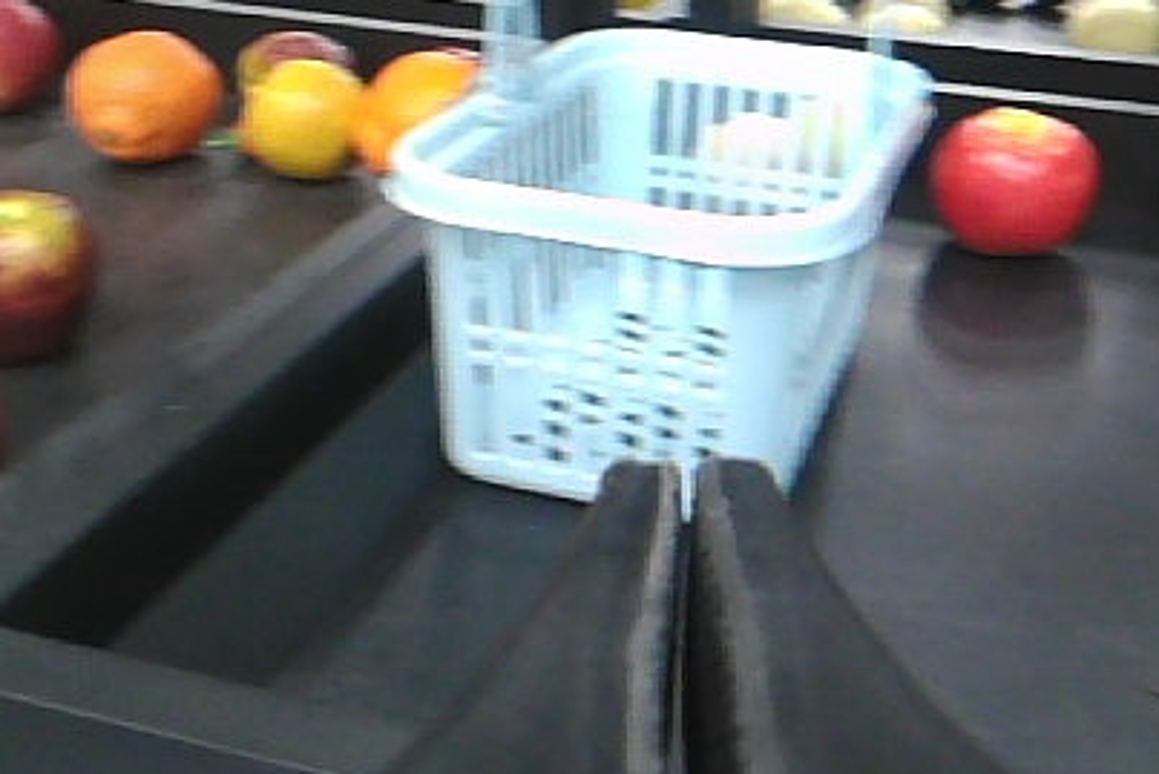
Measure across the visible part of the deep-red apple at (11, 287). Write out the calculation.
Physical size ≈ 8.4 cm
Edge pixels: (11, 191), (11, 361)
Apparent size = 361 − 191 = 170 px
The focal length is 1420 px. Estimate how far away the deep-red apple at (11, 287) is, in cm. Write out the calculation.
Depth = focal length × physical size ÷ apparent size = 1420 × 8.4 ÷ 170 = 70.2 cm
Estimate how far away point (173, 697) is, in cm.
40.0
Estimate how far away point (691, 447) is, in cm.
58.3
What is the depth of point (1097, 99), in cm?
107.1
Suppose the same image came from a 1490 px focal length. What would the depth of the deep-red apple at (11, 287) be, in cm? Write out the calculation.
Depth = focal length × physical size ÷ apparent size = 1490 × 8.4 ÷ 170 = 73.6 cm
